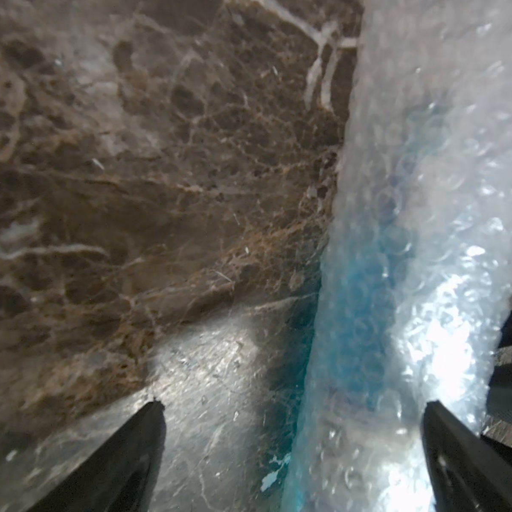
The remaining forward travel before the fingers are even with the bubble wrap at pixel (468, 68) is 4.1 cm.
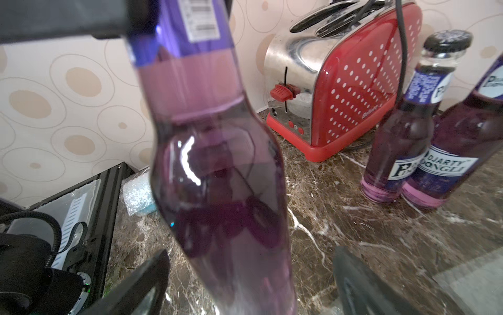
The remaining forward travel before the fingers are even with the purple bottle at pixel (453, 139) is 11.1 cm.
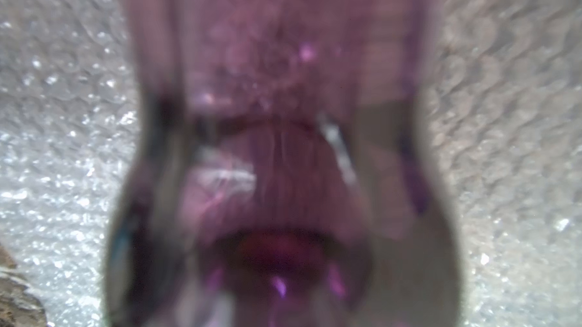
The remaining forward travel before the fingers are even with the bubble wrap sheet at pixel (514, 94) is 1.4 cm.
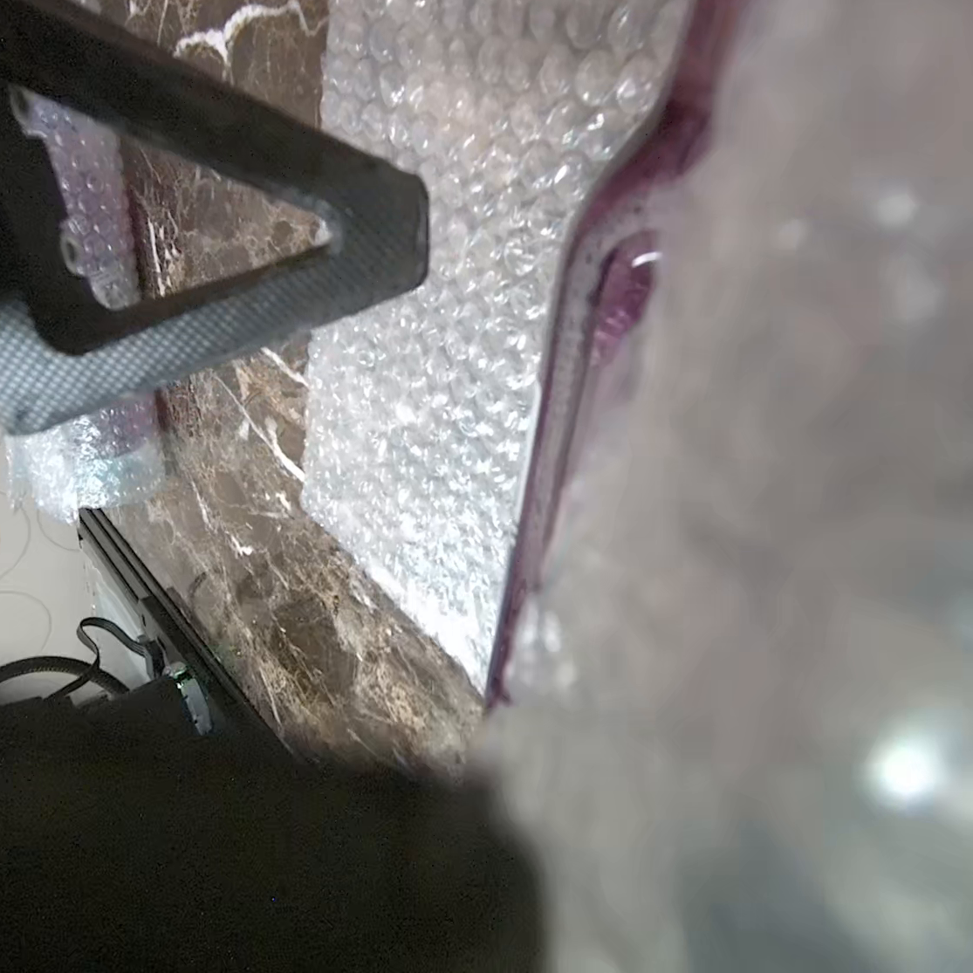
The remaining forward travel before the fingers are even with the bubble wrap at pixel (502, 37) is 10.6 cm.
